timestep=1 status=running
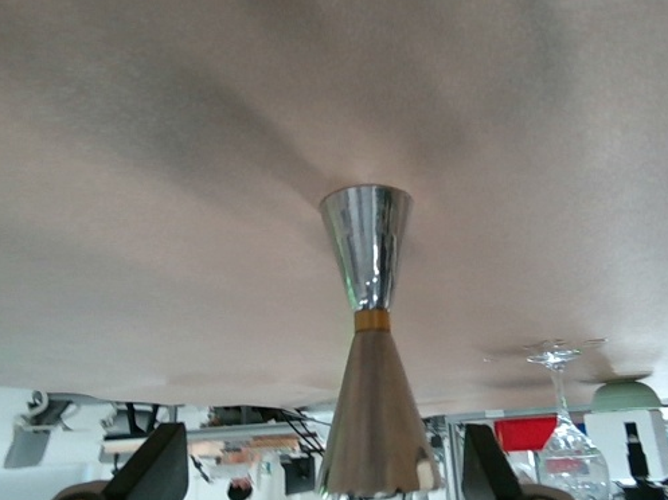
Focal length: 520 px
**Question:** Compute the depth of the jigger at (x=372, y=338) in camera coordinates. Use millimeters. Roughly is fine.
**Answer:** 199 millimetres

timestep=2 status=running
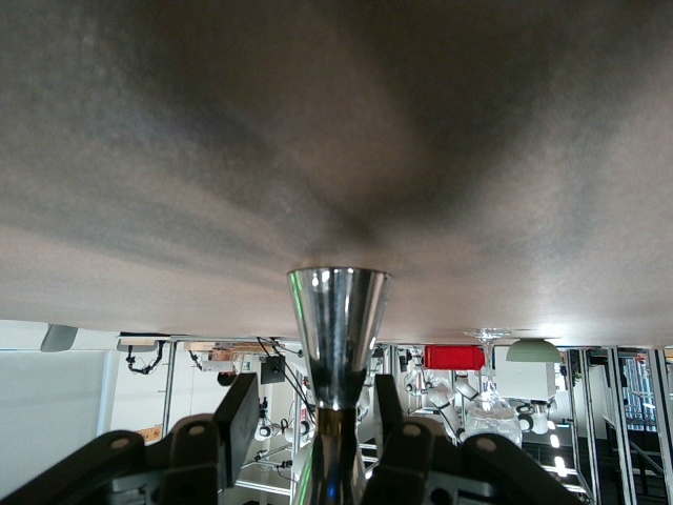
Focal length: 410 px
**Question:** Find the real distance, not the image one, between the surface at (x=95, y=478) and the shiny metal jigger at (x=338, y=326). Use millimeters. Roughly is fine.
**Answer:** 76 millimetres

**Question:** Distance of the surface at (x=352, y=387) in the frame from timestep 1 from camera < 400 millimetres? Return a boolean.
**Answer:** true

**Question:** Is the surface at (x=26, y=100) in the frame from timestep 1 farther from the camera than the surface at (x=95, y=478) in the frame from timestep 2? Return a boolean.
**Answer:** true

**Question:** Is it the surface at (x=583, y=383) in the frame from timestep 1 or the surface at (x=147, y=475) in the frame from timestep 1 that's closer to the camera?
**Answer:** the surface at (x=147, y=475) in the frame from timestep 1

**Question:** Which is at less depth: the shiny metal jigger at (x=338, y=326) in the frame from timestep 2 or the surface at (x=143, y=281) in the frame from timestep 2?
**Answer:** the shiny metal jigger at (x=338, y=326) in the frame from timestep 2

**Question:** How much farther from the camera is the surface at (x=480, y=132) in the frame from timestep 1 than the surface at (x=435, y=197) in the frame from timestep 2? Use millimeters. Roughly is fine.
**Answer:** 101 millimetres

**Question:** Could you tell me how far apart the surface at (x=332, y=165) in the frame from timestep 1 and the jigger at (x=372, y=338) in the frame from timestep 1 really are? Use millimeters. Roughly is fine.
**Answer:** 67 millimetres

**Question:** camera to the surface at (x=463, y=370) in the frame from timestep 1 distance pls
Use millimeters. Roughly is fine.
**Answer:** 748 millimetres

